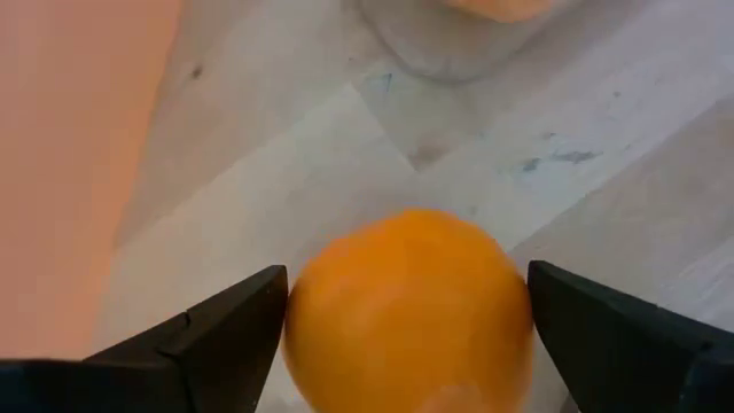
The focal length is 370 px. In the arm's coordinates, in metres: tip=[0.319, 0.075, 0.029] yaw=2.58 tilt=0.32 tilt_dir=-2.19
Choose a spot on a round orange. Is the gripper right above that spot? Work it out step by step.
Round orange: pixel (408, 310)
Going straight down, the gripper lands at: (404, 275)
Error right in the picture ~ -0.001 m
Error up in the picture ~ -0.004 m
Picture right, in the arm's axes = (cos(yaw), sin(yaw)) = (cos(2.58), sin(2.58)) = (-0.846, 0.533)
Picture up, in the arm's axes = (-sin(yaw), cos(yaw)) = (-0.533, -0.846)
Move = error right * picture right + error up * picture up = -0.001 * (-0.846, 0.533) + (-0.004) * (-0.533, -0.846) = (0.003, 0.003) m
Goal = tip + move = (0.319, 0.075) + (0.003, 0.003) = (0.322, 0.078) m
Distance to move = sqrt(0.003**2 + 0.003**2) = 0.004 m
Lined up (within 0.02 m)? 0.004 < 0.02, so yes
